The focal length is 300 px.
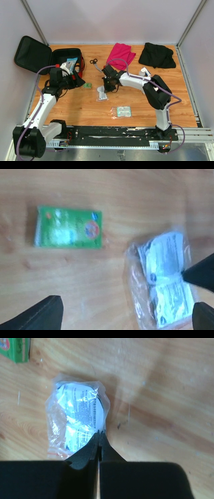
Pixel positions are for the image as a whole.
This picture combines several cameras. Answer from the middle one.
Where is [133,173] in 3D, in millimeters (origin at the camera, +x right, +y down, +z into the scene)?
(27, -78, 308)

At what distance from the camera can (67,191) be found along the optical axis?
27.5 cm

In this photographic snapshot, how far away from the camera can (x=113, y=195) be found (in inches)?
11.71

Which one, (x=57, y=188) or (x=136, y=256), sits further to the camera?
(x=136, y=256)

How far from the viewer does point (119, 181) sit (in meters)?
0.300

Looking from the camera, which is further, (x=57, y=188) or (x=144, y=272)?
(x=144, y=272)

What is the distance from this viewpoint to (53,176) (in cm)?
26.9

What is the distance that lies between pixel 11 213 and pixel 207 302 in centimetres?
24.9

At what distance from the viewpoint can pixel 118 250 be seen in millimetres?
299

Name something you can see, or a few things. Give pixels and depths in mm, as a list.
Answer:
- green sachet (69, 226): 254 mm

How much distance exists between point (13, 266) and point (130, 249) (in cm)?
11.7

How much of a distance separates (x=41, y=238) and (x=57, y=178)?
60 mm

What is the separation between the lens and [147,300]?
1.019ft

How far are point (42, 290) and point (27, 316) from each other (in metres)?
0.152

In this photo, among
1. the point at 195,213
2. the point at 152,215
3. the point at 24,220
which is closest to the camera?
the point at 24,220

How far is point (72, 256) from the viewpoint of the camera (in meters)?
0.276

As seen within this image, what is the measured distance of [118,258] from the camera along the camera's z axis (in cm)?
29.9

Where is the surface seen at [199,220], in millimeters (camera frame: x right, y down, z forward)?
(111, -34, 351)
